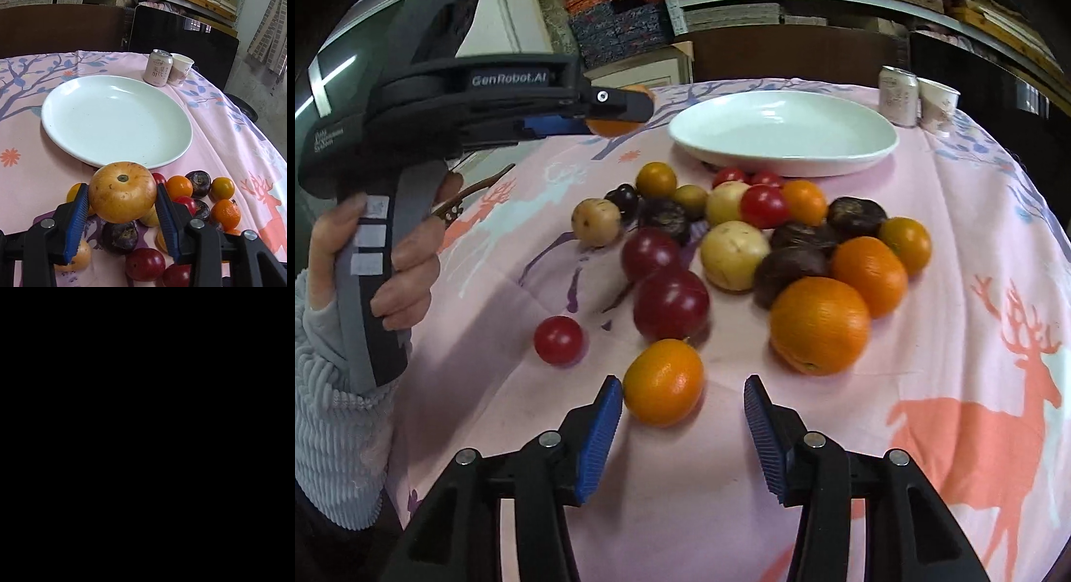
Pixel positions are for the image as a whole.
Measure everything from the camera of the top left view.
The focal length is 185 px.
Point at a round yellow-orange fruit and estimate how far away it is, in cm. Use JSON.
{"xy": [121, 191], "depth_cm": 10.4}
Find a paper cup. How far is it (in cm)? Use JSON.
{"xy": [180, 69], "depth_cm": 46.4}
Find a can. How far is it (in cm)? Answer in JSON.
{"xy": [158, 67], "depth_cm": 44.2}
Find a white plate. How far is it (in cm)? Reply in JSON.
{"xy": [117, 119], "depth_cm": 33.3}
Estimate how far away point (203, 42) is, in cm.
112.7
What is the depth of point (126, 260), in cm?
15.7
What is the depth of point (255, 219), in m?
0.223
